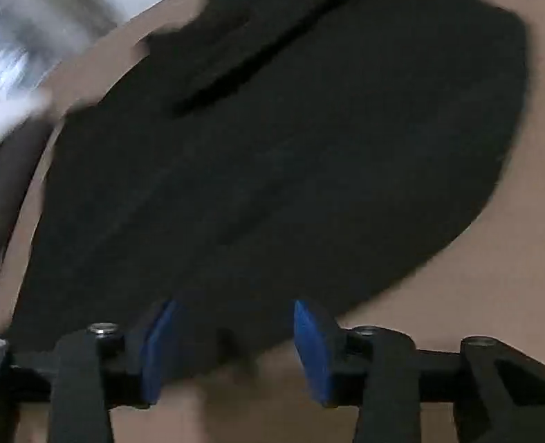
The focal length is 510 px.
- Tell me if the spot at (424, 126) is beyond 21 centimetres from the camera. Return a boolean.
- true
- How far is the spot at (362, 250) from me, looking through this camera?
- about 28.6 centimetres
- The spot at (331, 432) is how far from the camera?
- about 23.8 centimetres
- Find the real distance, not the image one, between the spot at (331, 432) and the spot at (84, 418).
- about 19.3 centimetres
